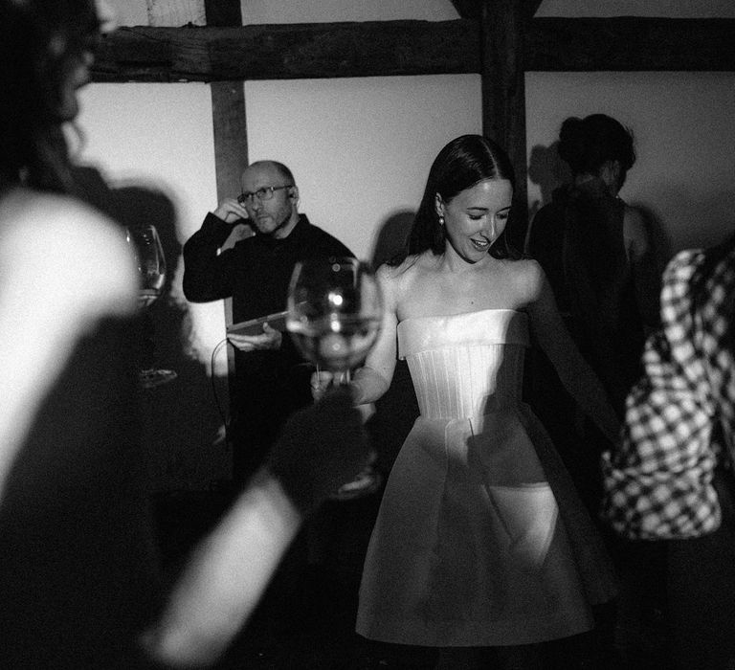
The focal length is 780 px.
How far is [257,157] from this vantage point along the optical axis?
4461 millimetres

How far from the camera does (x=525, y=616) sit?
1940 mm

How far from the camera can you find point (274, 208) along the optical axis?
12.3 feet

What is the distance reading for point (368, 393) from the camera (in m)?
2.08

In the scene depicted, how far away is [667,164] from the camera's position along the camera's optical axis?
4.81m

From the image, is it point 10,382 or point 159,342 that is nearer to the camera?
point 10,382

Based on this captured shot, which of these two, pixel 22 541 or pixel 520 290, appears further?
pixel 520 290

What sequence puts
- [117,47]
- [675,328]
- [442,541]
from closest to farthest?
[675,328], [442,541], [117,47]

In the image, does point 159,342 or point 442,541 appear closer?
point 442,541

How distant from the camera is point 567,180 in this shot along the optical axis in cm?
470

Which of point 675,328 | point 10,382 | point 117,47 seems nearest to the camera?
point 10,382

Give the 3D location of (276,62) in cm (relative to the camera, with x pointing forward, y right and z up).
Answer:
(428, -50, 149)

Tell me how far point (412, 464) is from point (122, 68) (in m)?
3.04

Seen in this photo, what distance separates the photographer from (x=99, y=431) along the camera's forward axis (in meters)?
0.63

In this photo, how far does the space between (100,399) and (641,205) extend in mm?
4657

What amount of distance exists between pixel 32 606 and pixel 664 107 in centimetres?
492

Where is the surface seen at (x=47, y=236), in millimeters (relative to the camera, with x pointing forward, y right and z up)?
(618, -253, 77)

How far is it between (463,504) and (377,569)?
0.28 meters

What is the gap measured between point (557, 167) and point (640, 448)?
3.86 m

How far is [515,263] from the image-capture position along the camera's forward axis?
7.79 ft

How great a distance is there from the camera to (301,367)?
364cm

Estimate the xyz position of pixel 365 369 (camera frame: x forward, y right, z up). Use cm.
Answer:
(218, -1, -10)

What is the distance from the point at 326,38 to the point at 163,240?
4.76ft
